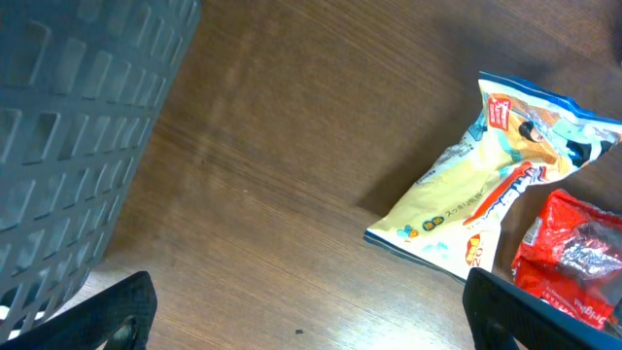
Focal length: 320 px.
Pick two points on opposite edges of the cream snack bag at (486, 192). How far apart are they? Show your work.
Real size ≈ 17.5 cm
Opposite edges: (434, 265), (558, 95)
Apparent size = sqrt((558 - 434)^2 + (265 - 95)^2) = 210 px
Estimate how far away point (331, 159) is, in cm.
32.1
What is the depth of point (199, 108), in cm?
31.3
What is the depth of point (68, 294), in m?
0.26
